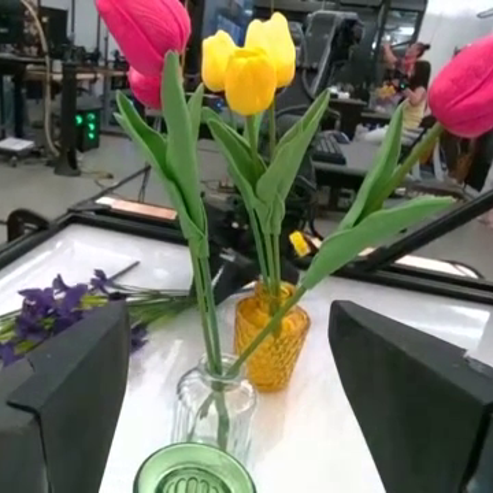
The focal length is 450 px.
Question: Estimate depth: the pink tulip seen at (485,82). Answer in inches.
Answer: Around 8 in.

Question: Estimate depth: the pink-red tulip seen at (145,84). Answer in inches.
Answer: Around 8 in.

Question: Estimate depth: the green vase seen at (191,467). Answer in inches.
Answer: Around 8 in.

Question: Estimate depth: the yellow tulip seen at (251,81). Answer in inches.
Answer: Around 11 in.

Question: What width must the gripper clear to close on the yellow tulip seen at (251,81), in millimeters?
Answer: Around 32 mm.

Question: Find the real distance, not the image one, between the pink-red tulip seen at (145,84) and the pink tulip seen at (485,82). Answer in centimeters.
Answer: Around 15 cm.

